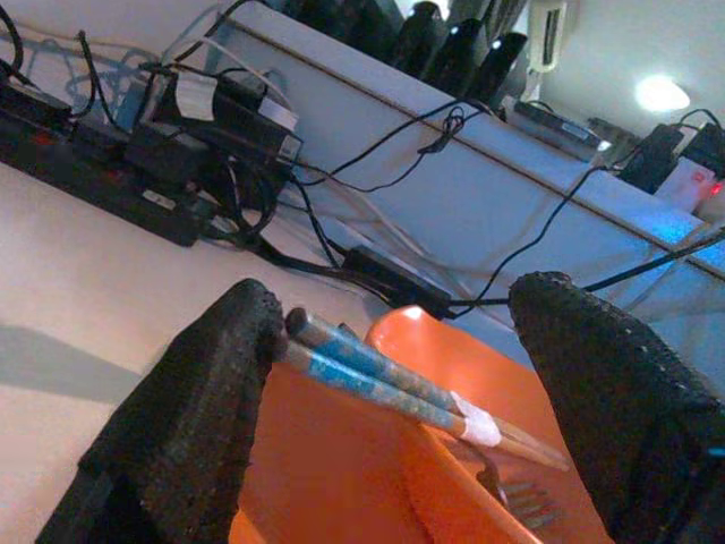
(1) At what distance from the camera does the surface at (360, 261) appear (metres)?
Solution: Around 0.527 m
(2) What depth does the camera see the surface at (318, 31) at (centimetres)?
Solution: Around 63.5 cm
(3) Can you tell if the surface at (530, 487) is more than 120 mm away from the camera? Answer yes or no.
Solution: Yes
